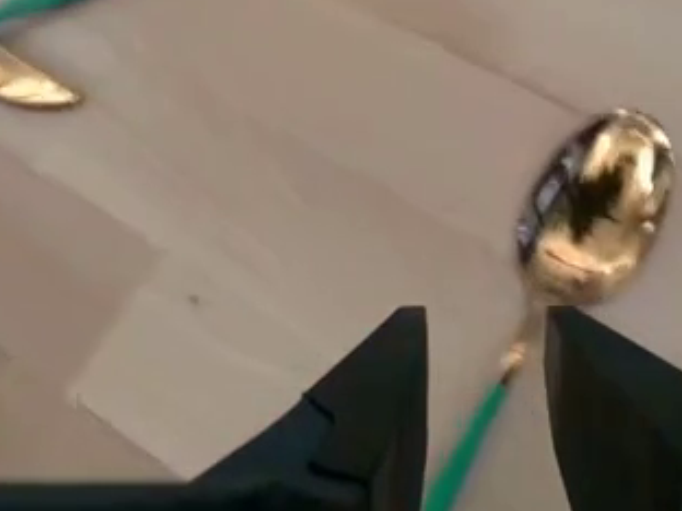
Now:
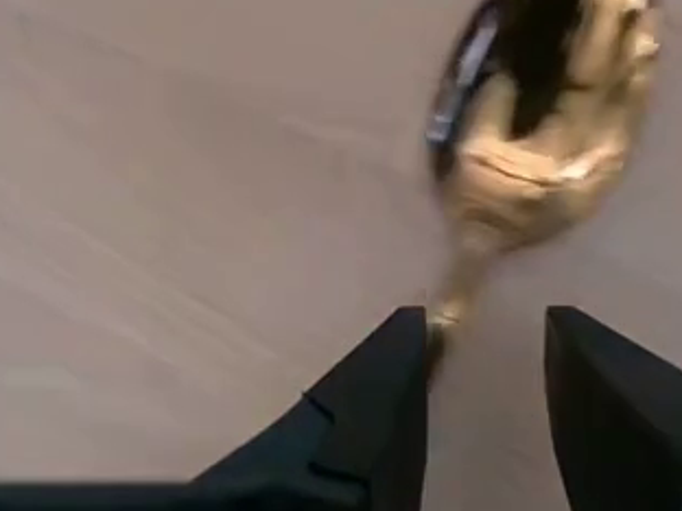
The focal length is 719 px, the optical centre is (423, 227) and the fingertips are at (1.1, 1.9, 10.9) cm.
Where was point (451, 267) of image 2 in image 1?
[524, 319]
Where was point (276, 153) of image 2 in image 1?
[417, 231]
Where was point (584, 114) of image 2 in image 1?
[613, 237]
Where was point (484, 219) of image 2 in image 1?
[548, 290]
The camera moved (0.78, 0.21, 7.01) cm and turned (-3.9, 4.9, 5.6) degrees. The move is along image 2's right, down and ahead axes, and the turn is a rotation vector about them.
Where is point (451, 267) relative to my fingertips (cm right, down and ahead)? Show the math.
Match in image 1: (524, 319)
Lens distortion: small, but the point shifts too little to triangulate reliably
Depth by eye ≈ 12.9 cm
Right of the camera = (x - centre x) · depth / focal length = (451 - 423) · 12.9 / 719 = 0.5 cm
Down from the camera = (y - centre y) · depth / focal length = (267 - 227) · 12.9 / 719 = 0.7 cm
From the fingertips = (right, down, depth) - fingertips = (0.5, 0.7, 12.9) - (1.1, 1.9, 10.9) = (-0.6, -1.2, 2.0) cm
Between the fingers? no
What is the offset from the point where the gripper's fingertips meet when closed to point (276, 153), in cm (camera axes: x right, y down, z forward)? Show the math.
Match in image 1: (417, 231)
Lens distortion: small
Corrected for the turn = (417, 231) rotated by (3.9, -4.9, -5.6) degrees = (353, 186)
Disparity in x = 353 - 276 = 77 px
Pixels from centre = 353 - 423 = -70 px
Depth = (focal length · move right - pixels from centre · move ahead) / disparity = (719 · 0.78 - (-70) · 7.01) / 77 = (560.82 - (-490.7)) / 77 = 1051.52 / 77 = 13.7 cm
Right of the camera = (x - centre x) · depth / focal length = (276 - 423) · 13.7 / 719 = -2.8 cm
Down from the camera = (y - centre y) · depth / focal length = (153 - 227) · 13.7 / 719 = -1.4 cm
From the fingertips = (right, down, depth) - fingertips = (-2.8, -1.4, 13.7) - (1.1, 1.9, 10.9) = (-3.9, -3.3, 2.8) cm
Between the fingers? no
